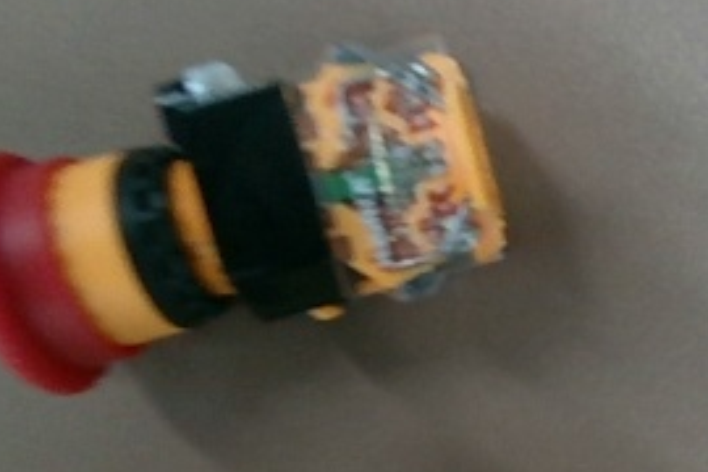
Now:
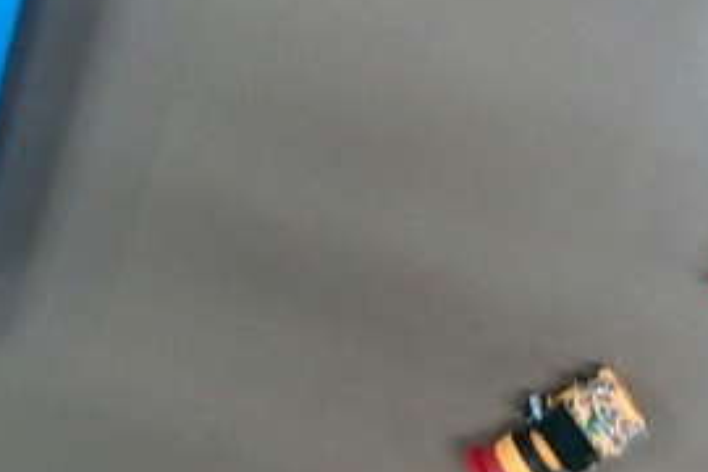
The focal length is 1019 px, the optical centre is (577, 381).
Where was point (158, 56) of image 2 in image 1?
out of view
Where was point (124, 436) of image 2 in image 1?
out of view
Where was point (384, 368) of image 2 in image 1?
out of view
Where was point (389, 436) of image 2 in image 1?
out of view
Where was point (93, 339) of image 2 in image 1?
out of view
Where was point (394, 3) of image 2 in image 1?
out of view
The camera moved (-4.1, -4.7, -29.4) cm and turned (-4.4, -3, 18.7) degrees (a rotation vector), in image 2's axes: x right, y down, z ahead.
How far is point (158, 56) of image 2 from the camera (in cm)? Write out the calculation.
Match in image 1: out of view, so can't triangulate
Depth by eye ≈ 42.9 cm
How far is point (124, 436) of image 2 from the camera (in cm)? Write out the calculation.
Match in image 1: out of view, so can't triangulate
Depth by eye ≈ 47.9 cm
